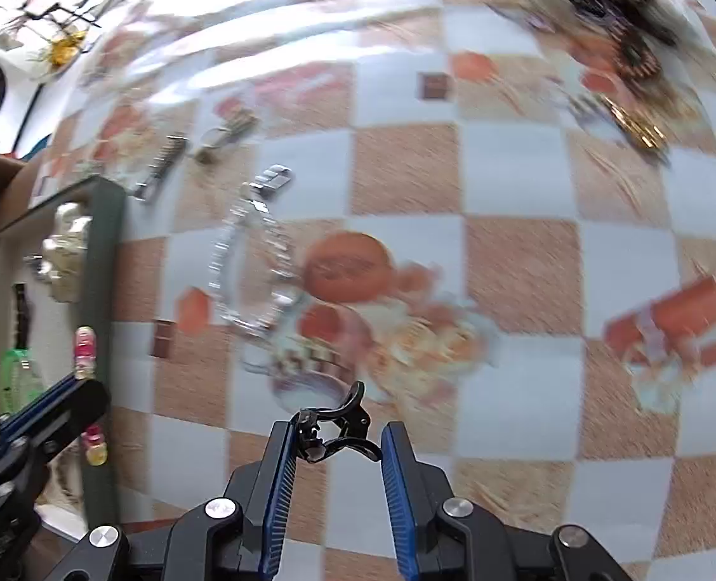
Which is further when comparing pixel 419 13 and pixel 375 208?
pixel 419 13

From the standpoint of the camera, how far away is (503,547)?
6.0 centimetres

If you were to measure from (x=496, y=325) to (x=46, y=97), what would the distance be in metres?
2.563

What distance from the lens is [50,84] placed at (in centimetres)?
155.3

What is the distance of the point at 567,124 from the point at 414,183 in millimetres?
108

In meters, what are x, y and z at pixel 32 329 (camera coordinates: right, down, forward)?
(-0.319, 0.027, 0.284)

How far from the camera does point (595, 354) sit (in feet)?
0.574

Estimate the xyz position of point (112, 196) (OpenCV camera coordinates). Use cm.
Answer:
(-19.7, -8.2, 26.7)

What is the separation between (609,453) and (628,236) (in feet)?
0.388

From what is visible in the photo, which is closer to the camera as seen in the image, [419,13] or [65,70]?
[419,13]

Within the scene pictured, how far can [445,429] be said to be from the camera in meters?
0.186

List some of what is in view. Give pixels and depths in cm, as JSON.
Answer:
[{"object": "black clip", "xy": [336, 423], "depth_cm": 12.0}]

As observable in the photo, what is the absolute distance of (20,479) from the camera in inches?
3.30

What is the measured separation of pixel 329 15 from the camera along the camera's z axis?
0.883 feet

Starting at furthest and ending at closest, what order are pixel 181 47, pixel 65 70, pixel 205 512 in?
1. pixel 65 70
2. pixel 181 47
3. pixel 205 512

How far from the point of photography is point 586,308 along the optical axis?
0.181 metres

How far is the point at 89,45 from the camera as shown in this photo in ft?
4.813

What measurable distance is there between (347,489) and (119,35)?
0.574m
